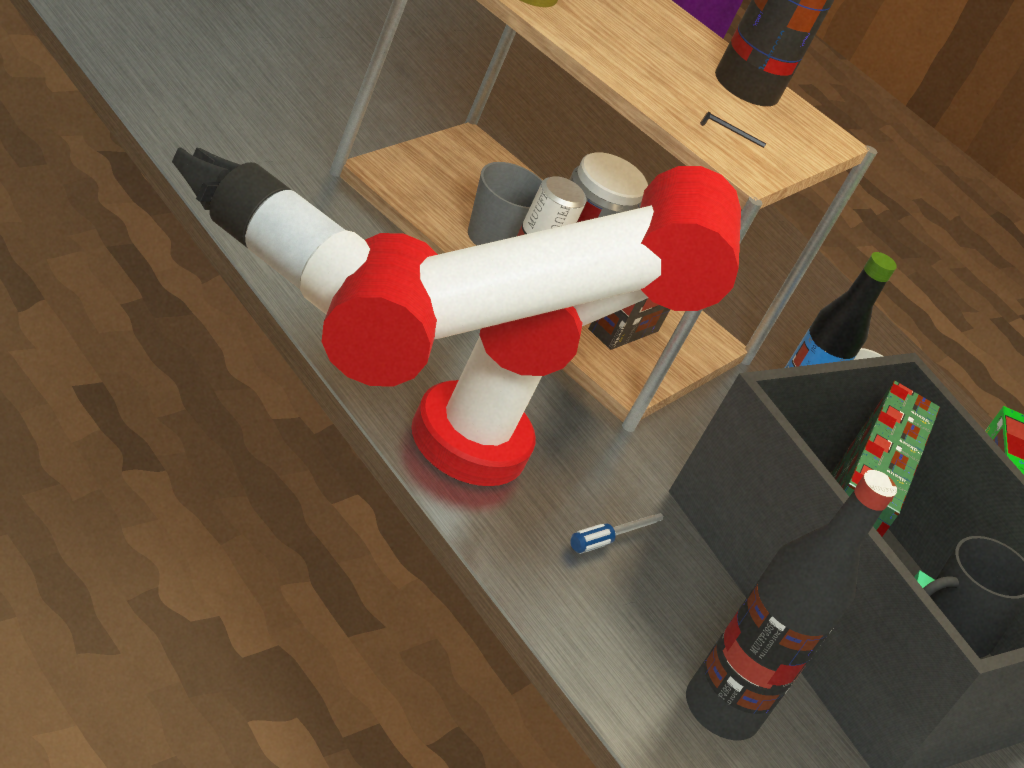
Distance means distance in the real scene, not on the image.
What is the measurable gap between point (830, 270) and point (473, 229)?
1.807ft

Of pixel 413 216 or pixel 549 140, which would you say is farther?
pixel 549 140

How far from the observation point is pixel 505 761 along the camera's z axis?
7.430 ft

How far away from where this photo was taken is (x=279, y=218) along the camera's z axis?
1513 mm

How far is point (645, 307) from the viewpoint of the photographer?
1.920m

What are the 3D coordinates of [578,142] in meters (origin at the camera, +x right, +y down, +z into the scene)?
(0.088, -0.318, 2.289)

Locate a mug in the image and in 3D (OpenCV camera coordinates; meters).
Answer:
[975, 601], at (0.430, 0.202, 1.613)

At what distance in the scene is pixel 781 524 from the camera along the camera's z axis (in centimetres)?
168.5

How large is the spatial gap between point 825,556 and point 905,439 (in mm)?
320

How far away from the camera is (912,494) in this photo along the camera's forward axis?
1870 millimetres

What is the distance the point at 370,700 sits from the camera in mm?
2257

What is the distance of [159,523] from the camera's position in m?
2.351

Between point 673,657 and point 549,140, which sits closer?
point 673,657

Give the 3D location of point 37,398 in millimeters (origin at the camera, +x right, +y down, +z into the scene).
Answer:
(-666, 20, 2441)

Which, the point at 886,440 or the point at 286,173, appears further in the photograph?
the point at 286,173

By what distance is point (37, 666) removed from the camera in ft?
6.909

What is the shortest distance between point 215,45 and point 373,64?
0.993 feet

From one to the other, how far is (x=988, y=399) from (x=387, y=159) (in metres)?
1.734

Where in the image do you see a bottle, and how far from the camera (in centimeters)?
(786, 618), 148.4 centimeters
